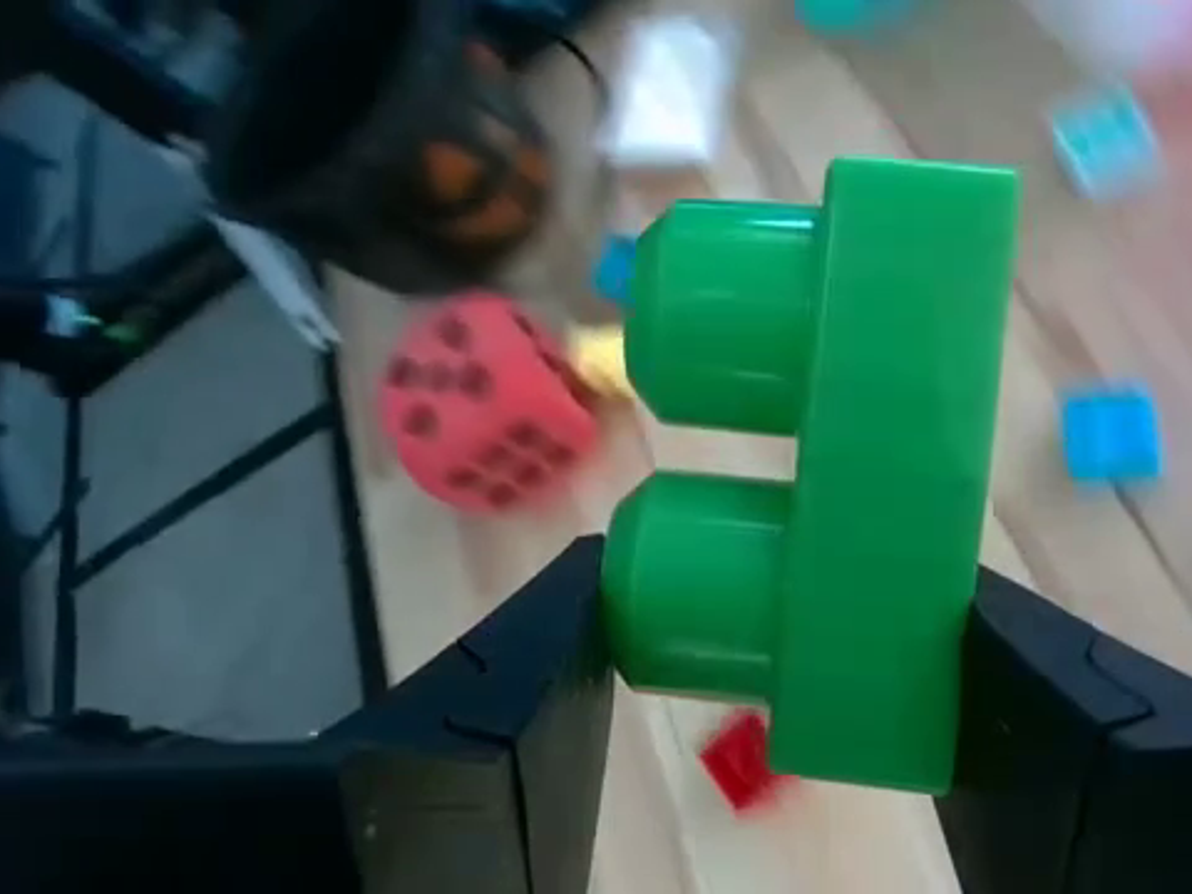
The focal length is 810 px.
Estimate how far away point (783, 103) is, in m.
0.450
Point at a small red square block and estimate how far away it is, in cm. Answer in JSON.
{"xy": [736, 748], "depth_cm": 32.3}
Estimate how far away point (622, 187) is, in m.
0.481
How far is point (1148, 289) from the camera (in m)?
0.334
